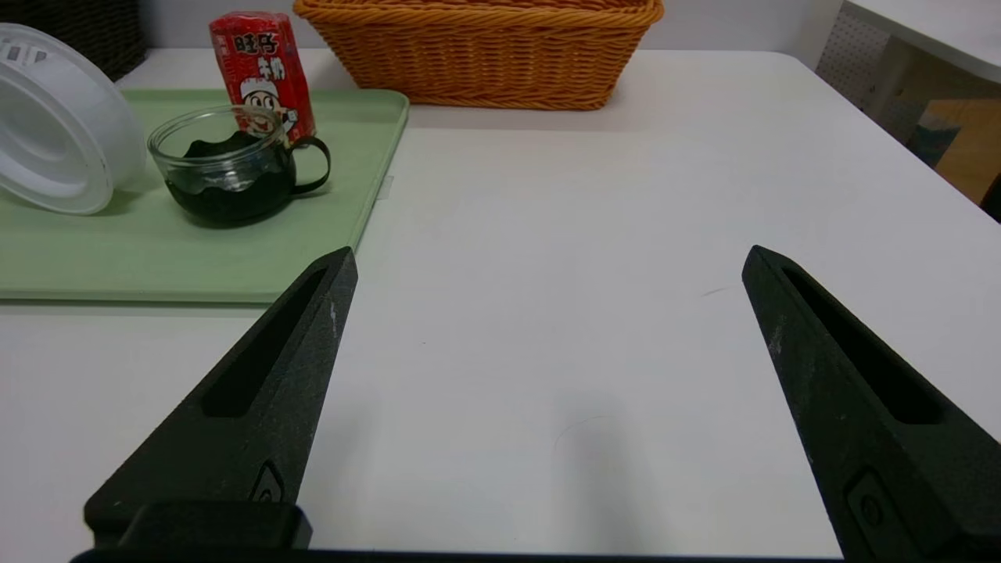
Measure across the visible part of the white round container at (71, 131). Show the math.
Actual size ≈ 9.9 cm
Opposite edges: (73, 49), (73, 213)
Size in the image = 213 − 49 = 164 px
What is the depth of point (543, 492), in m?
0.190
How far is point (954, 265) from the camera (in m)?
0.289
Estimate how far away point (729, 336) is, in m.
0.248
